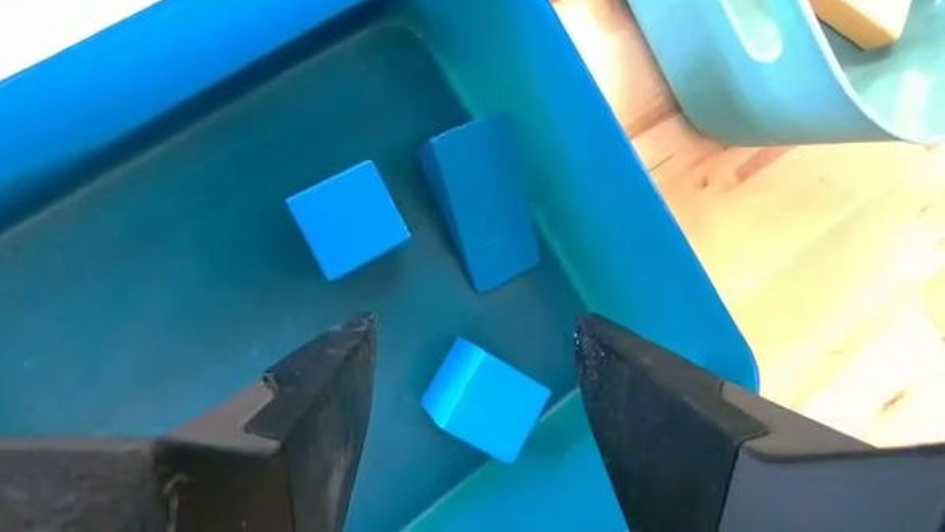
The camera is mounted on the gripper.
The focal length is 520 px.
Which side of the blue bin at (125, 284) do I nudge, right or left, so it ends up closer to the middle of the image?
left

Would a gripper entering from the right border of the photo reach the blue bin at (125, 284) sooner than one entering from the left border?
no

